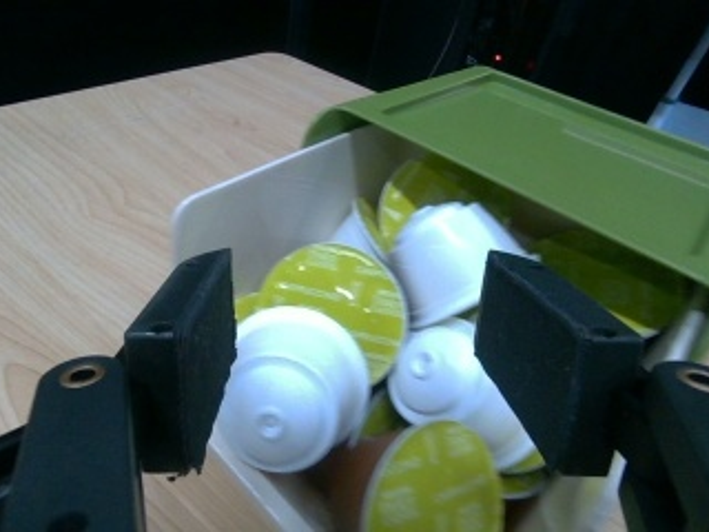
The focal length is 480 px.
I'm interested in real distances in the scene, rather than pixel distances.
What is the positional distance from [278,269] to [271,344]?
3.4 centimetres

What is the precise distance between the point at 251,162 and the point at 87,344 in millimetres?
218

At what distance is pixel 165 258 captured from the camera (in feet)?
0.95

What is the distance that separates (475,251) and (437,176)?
5.1 cm

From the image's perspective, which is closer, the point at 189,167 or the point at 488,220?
the point at 488,220

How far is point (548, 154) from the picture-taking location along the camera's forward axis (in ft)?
0.65

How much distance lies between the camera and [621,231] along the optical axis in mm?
153

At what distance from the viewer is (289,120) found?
0.48 m

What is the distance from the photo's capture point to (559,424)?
0.248 feet

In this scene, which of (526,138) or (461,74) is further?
(461,74)

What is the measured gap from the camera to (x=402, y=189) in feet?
0.66

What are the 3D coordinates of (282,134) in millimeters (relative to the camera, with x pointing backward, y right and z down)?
(-454, -69, -125)

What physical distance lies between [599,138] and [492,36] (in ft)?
6.33

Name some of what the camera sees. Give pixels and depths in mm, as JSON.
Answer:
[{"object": "white capsule", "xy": [291, 389], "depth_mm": 136}, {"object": "box", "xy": [255, 209], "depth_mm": 176}]

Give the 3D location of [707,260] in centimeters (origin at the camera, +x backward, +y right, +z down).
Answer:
(-14.7, 10.0, -0.2)

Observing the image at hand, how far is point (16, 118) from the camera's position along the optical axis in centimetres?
38.9

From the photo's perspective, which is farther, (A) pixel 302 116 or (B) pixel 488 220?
(A) pixel 302 116

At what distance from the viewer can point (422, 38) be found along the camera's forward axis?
138.3cm
